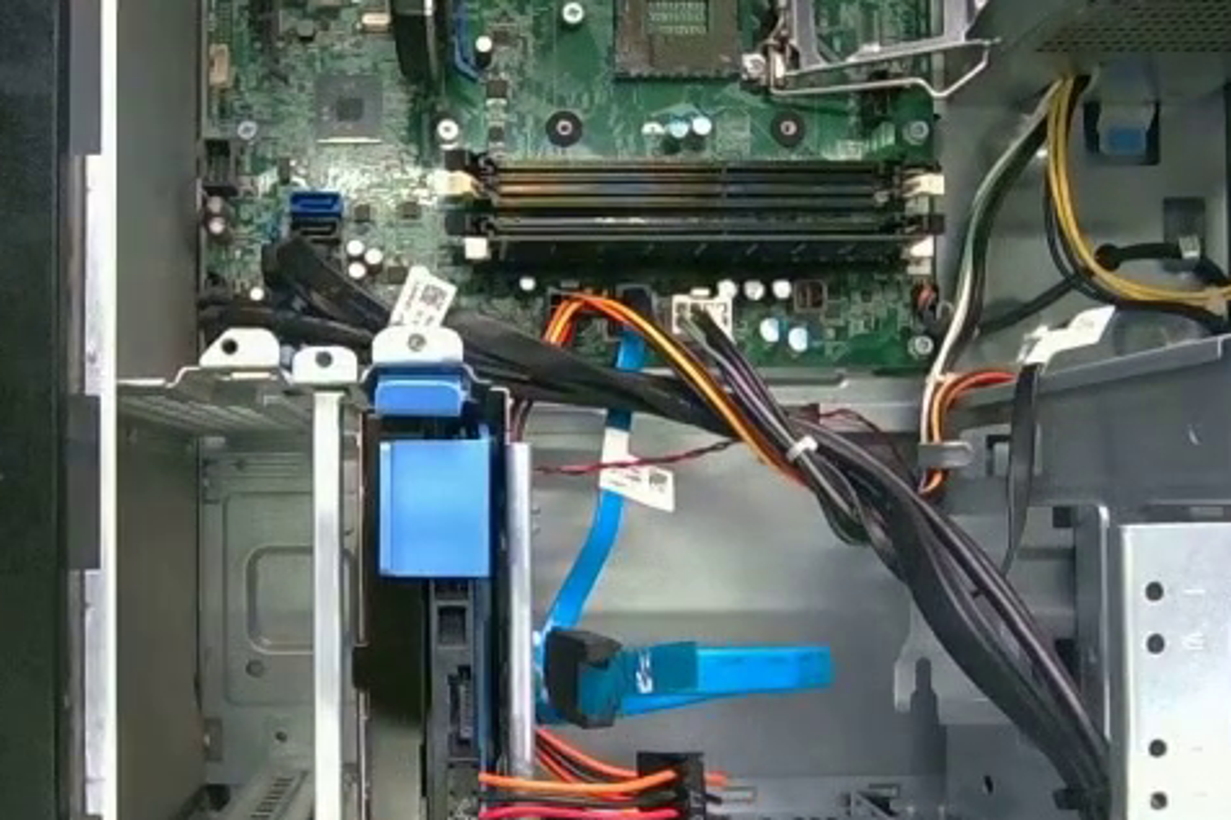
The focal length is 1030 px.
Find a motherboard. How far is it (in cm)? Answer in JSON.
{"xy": [526, 71], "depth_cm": 34.1}
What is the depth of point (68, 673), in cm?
18.3
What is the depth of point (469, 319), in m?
0.271
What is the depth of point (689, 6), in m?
0.341
